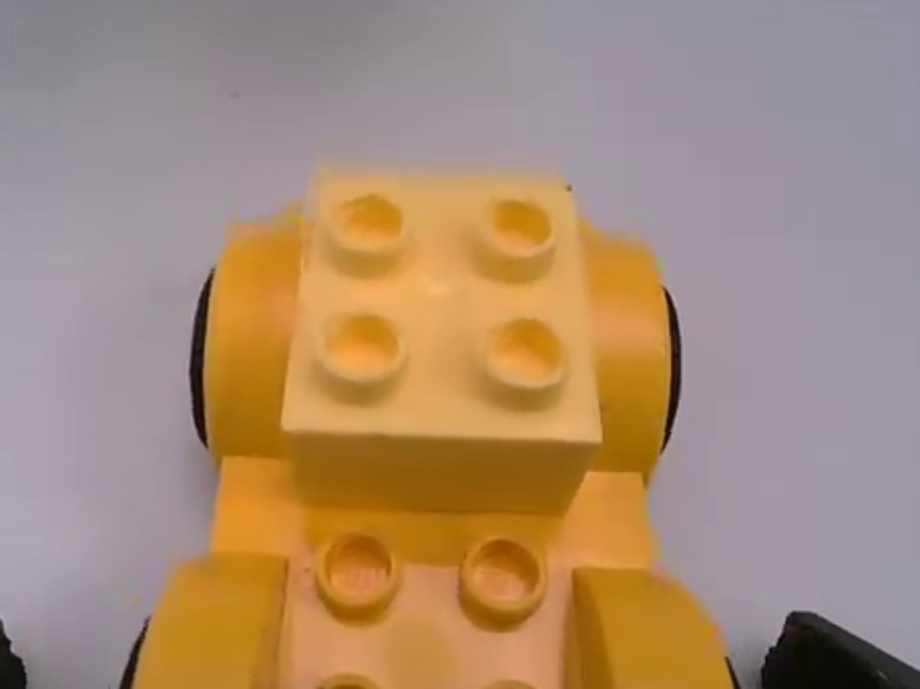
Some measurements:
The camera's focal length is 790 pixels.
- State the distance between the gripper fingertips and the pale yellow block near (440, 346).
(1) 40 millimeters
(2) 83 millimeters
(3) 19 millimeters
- 1
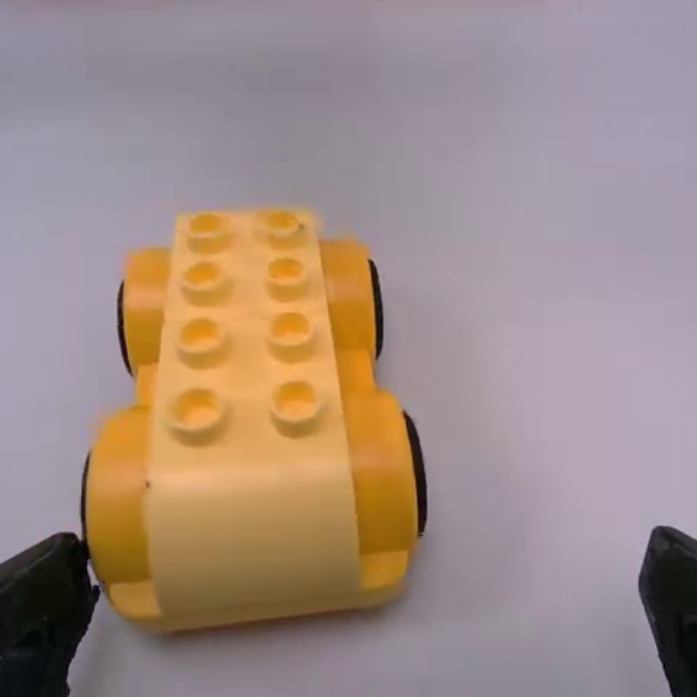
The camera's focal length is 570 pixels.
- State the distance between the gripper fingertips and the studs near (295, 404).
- 29 millimeters
